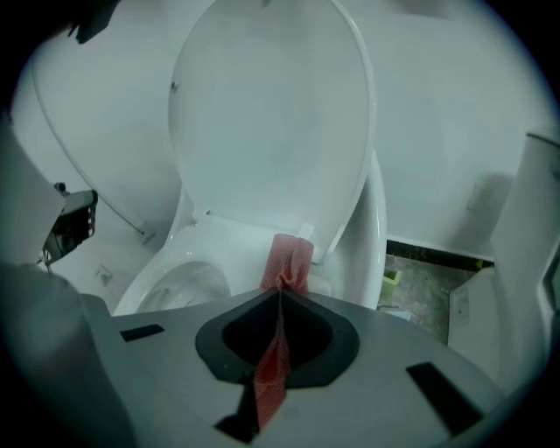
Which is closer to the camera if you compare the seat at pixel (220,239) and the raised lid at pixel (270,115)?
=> The raised lid, it seems.
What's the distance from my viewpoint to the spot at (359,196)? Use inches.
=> Depth: 3.7 inches.
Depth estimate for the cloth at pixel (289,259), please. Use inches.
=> It's 4.6 inches away.
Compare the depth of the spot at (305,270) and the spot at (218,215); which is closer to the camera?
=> I'd say the spot at (305,270).
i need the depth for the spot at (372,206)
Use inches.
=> Maybe 3.7 inches.
